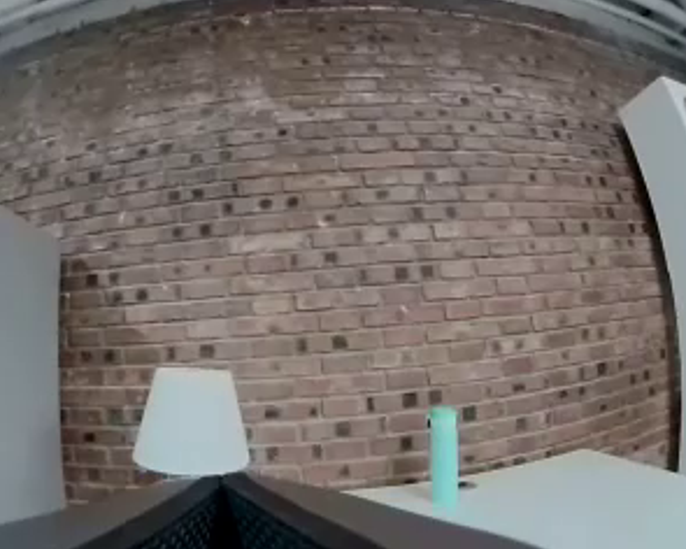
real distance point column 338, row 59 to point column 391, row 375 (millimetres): 1030
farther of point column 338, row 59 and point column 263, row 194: point column 338, row 59
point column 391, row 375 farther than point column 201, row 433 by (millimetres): 464
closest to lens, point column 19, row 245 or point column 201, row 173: point column 19, row 245
